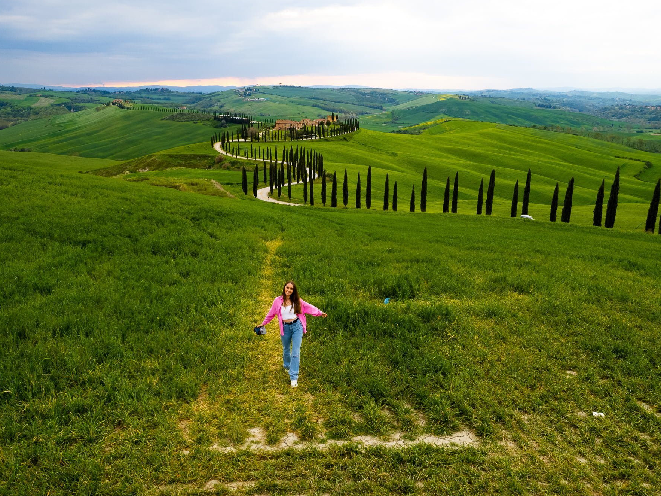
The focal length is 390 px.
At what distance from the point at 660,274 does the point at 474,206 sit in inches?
2277

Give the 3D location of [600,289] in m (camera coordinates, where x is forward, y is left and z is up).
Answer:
(17.10, -11.86, -1.84)

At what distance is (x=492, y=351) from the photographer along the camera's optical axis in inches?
470

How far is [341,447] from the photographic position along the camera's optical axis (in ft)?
26.5

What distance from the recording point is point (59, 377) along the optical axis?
9.58 metres

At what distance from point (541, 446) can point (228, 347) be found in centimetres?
836

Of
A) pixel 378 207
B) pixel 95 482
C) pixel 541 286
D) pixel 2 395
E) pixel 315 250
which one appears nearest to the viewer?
pixel 95 482

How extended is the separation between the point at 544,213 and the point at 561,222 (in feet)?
64.9

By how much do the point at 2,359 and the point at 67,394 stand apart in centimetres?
255

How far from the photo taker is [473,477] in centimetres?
744

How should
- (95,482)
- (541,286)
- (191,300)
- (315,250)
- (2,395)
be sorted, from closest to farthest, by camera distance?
(95,482) < (2,395) < (191,300) < (541,286) < (315,250)

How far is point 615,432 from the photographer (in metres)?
8.74

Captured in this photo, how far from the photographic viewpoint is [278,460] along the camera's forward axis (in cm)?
777

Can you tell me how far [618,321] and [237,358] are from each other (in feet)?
43.6

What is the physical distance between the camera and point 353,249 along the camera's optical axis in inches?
940

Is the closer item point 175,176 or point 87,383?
point 87,383

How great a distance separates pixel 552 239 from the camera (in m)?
32.1

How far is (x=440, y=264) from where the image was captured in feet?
67.6

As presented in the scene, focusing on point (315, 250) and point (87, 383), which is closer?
point (87, 383)

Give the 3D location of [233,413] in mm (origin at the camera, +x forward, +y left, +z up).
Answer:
(9072, 2252, -3849)

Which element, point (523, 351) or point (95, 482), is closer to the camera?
point (95, 482)

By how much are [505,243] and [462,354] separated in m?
18.9

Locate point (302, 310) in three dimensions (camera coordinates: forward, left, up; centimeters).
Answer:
(1074, 78, -171)
